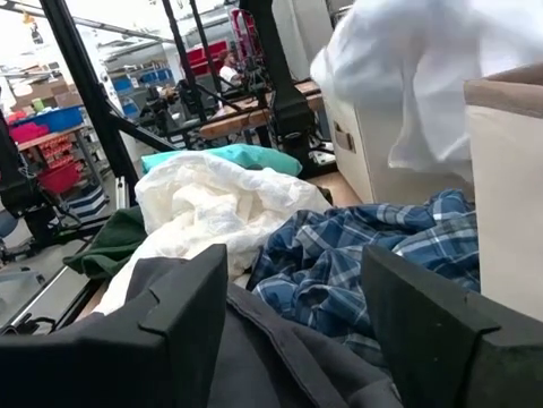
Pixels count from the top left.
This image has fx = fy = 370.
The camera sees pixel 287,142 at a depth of 75 cm.
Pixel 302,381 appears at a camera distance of 18 cm.
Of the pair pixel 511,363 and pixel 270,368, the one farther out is pixel 270,368.
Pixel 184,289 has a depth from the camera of 7 cm.
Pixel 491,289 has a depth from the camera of 20 cm.
